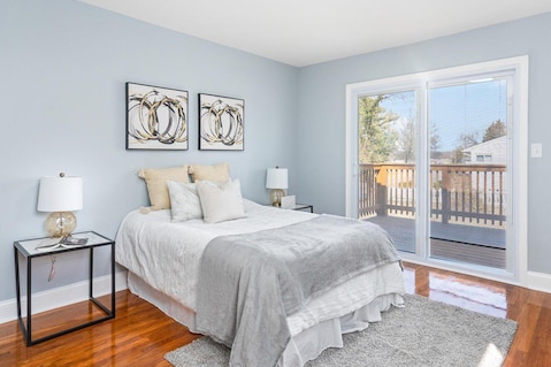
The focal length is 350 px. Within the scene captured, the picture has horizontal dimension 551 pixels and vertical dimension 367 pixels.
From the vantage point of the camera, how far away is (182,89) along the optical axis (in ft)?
11.9

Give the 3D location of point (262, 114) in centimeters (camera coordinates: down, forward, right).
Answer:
(-91, 448, -16)

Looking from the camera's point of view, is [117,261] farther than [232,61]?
No

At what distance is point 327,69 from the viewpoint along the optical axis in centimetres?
460

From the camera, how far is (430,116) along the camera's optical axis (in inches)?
146

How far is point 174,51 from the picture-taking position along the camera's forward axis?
3539mm

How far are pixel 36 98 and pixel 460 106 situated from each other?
3880 mm

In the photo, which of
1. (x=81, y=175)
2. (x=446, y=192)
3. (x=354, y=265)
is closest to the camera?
(x=354, y=265)

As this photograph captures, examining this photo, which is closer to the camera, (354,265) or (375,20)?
(354,265)

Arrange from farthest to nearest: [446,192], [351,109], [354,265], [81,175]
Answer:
[351,109]
[446,192]
[81,175]
[354,265]

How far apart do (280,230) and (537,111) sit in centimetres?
258

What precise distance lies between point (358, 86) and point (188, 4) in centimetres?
227

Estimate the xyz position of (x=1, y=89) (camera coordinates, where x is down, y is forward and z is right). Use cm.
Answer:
(-69, 259, -198)

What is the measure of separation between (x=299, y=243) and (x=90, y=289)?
201 cm

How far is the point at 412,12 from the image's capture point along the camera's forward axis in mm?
2926

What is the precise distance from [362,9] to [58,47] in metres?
2.55

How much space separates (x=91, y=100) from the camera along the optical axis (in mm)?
3030

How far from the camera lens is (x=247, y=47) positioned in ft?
13.4

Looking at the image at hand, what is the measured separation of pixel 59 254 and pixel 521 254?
13.3ft

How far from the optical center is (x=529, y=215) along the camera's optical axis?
3.10 meters

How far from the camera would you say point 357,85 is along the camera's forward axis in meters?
4.27

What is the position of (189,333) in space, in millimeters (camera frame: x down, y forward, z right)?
(1029, 2500, -591)
